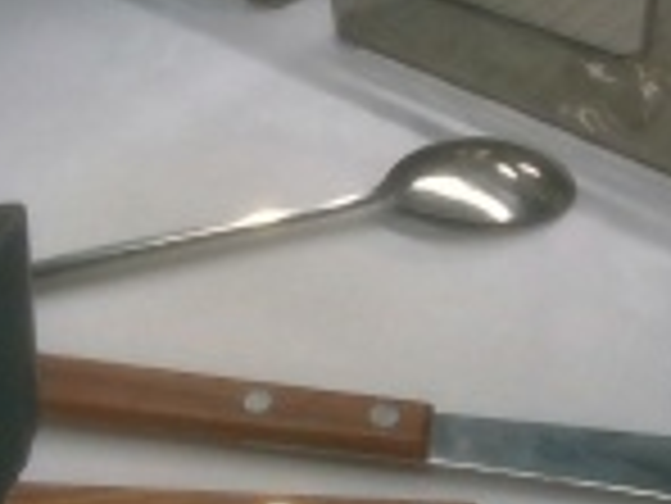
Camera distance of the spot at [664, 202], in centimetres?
26cm
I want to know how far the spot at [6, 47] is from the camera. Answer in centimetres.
35cm
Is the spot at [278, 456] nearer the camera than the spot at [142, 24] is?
Yes
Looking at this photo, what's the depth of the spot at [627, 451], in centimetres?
21cm
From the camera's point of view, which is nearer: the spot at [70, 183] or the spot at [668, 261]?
The spot at [668, 261]
